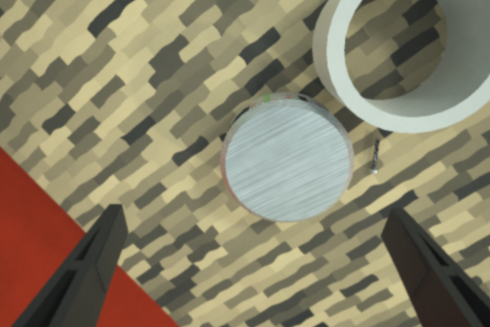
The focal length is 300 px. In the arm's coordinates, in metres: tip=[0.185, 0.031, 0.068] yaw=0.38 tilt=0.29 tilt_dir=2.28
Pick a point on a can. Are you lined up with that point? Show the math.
Can: at (286, 158)
Going straight down, the gripper lands at: (258, 149)
Gap right in the picture ≈ 0.017 m
Gap up in the picture ≈ -0.005 m
Picture right, in the arm's axes = (cos(yaw), sin(yaw)) = (cos(0.38), sin(0.38)) = (0.929, 0.371)
Picture up, in the arm's axes = (-sin(yaw), cos(yaw)) = (-0.371, 0.929)
Move = gap right × picture right + gap up × picture up = 0.017 × (0.929, 0.371) + (-0.005) × (-0.371, 0.929) = (0.018, 0.002) m
Goal = tip + move = (0.185, 0.031) + (0.018, 0.002) = (0.203, 0.033) m
Distance to move = √(0.018² + 0.002²) = 0.018 m
Lined up (within 0.02 m)? 0.018 < 0.02, so yes
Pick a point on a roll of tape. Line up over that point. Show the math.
Roll of tape: at (471, 37)
Going straight down, the gripper lands at: (258, 149)
Gap right in the picture ≈ 0.117 m
Gap up in the picture ≈ 0.070 m
Picture right, in the arm's axes = (cos(yaw), sin(yaw)) = (cos(0.38), sin(0.38)) = (0.929, 0.371)
Picture up, in the arm's axes = (-sin(yaw), cos(yaw)) = (-0.371, 0.929)
Move = gap right × picture right + gap up × picture up = 0.117 × (0.929, 0.371) + 0.070 × (-0.371, 0.929) = (0.083, 0.108) m
Goal = tip + move = (0.185, 0.031) + (0.083, 0.108) = (0.268, 0.139) m
Distance to move = √(0.083² + 0.108²) = 0.136 m
Lined up before moving (within 0.02 m)? 0.136 ≥ 0.02, so no
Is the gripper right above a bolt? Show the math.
Bolt: at (375, 158)
Going straight down, the gripper lands at: (258, 149)
Gap right in the picture ≈ 0.083 m
Gap up in the picture ≈ -0.014 m
Picture right, in the arm's axes = (cos(yaw), sin(yaw)) = (cos(0.38), sin(0.38)) = (0.929, 0.371)
Picture up, in the arm's axes = (-sin(yaw), cos(yaw)) = (-0.371, 0.929)
Move = gap right × picture right + gap up × picture up = 0.083 × (0.929, 0.371) + (-0.014) × (-0.371, 0.929) = (0.082, 0.018) m
Goal = tip + move = (0.185, 0.031) + (0.082, 0.018) = (0.267, 0.049) m
Distance to move = √(0.082² + 0.018²) = 0.084 m
Lined up (within 0.02 m)? 0.084 ≥ 0.02, so no
